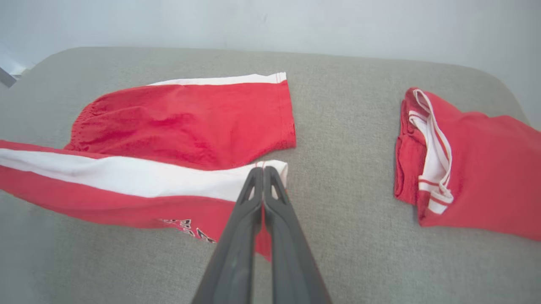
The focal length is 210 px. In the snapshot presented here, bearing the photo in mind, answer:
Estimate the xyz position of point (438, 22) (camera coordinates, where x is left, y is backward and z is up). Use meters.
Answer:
(-0.360, -0.421, 0.312)

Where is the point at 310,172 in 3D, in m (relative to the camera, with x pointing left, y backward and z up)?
(-0.049, -0.255, -0.005)

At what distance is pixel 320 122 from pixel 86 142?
0.329 meters

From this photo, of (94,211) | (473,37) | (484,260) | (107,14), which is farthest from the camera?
(107,14)

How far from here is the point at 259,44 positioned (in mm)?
558

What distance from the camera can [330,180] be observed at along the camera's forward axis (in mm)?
249

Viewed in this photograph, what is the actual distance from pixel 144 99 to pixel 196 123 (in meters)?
0.102

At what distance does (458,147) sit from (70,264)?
47.6cm

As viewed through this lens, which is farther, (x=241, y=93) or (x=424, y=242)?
(x=241, y=93)

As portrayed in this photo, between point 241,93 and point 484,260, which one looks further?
point 241,93

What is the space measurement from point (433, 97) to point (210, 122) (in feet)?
0.976

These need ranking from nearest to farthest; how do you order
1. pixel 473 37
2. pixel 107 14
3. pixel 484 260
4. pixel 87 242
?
pixel 484 260 → pixel 87 242 → pixel 473 37 → pixel 107 14

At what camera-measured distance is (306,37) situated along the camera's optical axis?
515 millimetres

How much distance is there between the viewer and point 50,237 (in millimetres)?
252

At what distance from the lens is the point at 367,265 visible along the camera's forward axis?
0.208m

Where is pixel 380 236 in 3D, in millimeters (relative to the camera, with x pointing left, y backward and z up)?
(-117, -218, -73)

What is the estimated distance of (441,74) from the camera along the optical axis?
1.154 feet

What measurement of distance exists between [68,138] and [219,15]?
1.445ft

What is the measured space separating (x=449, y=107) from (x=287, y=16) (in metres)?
0.409

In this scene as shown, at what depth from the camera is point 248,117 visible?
0.964 feet

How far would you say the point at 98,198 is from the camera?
161mm

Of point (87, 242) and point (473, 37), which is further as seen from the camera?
point (473, 37)

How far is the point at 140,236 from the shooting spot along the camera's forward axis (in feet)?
0.788
